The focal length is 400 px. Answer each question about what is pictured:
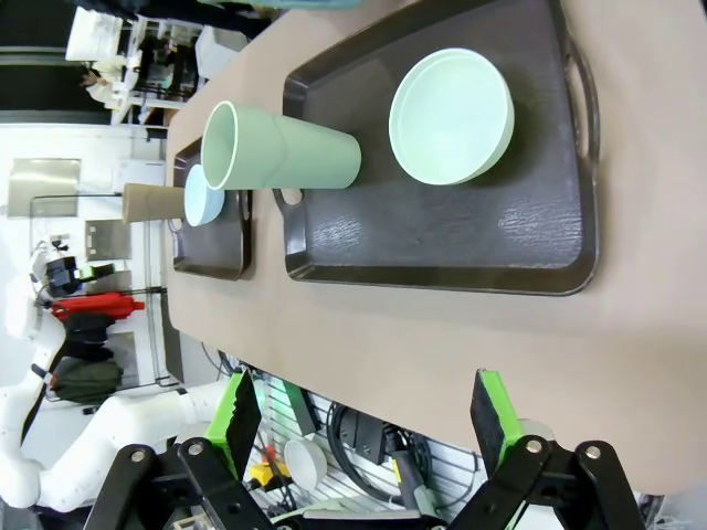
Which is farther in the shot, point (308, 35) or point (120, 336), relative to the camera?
point (120, 336)

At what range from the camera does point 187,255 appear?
901mm

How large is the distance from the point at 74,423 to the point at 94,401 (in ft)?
1.318

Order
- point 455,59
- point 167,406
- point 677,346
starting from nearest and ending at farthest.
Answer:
1. point 677,346
2. point 455,59
3. point 167,406

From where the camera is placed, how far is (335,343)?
50.7 centimetres

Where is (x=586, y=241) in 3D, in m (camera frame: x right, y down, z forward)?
(0.169, -0.024, 0.265)

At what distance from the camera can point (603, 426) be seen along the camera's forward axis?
264mm

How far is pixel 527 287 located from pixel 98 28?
11.108 ft

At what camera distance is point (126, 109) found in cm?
267.5

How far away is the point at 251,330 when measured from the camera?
2.224 feet

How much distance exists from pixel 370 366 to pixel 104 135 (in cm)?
423.8

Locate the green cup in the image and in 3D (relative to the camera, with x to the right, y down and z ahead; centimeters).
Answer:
[282,149], at (-7.3, -11.8, 36.6)

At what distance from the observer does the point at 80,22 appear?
2.053 meters

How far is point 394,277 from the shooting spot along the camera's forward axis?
1.304 feet

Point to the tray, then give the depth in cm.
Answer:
[442, 236], 37.1 cm

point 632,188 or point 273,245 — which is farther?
point 273,245

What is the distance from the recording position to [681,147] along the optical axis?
210mm

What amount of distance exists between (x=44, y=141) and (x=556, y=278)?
4471mm

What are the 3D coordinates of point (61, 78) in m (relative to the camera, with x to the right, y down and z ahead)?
(-3.036, -1.982, 2.933)
